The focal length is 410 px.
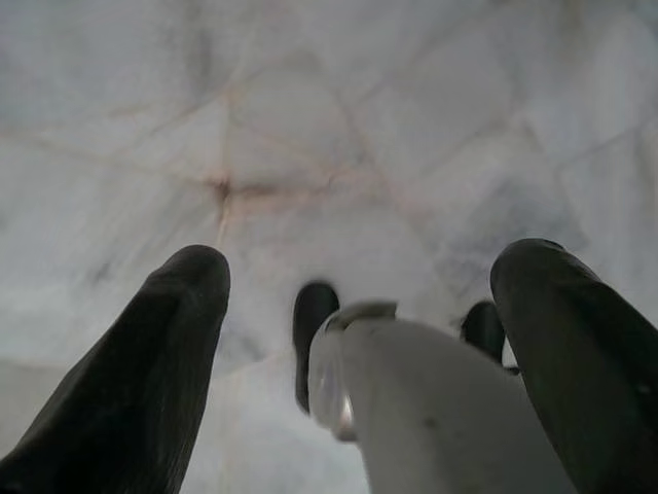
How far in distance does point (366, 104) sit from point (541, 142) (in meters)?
0.289

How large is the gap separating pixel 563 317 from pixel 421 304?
58.9 cm

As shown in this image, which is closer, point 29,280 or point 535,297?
point 535,297

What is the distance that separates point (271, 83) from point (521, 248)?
0.580m

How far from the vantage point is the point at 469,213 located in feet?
2.130

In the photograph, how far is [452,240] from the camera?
648 millimetres

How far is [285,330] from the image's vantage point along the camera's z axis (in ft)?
2.067

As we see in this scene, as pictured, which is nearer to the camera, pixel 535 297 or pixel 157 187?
pixel 535 297

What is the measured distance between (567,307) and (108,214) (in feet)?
2.108

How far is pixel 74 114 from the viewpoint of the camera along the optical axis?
588mm

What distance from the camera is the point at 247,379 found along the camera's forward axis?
62.5 centimetres

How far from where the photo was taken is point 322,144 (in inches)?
24.46

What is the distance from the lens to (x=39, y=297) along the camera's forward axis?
604mm

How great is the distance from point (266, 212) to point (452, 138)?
1.013ft

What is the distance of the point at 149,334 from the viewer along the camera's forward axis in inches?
2.50

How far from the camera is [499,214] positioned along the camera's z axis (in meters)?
0.655

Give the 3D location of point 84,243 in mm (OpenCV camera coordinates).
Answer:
(-356, -4, 600)

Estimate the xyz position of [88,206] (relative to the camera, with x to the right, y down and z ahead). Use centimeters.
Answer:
(-34.8, -5.8, 59.7)

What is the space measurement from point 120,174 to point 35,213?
0.441 feet

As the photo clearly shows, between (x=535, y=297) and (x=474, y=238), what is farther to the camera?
(x=474, y=238)

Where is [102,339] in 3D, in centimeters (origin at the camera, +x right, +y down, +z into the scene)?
(-3.5, 1.4, 6.4)
